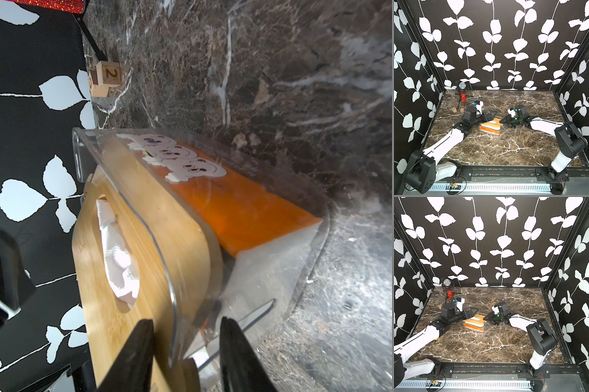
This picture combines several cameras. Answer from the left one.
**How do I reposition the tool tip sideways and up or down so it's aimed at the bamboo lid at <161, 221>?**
Left: 1.1 centimetres, then up: 3.6 centimetres

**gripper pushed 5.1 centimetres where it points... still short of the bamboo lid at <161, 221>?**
No

